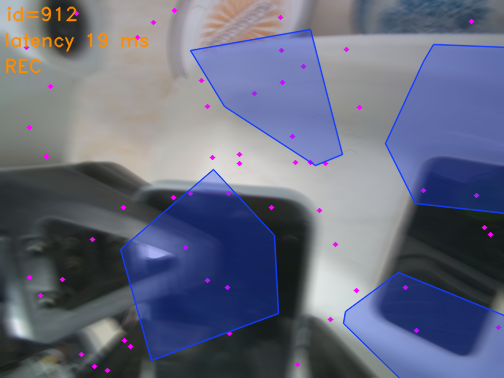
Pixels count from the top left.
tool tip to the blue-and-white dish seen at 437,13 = 29 centimeters
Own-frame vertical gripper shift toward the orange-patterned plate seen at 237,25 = up
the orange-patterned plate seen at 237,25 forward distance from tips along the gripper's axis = 30 centimeters
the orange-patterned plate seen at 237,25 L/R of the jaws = right
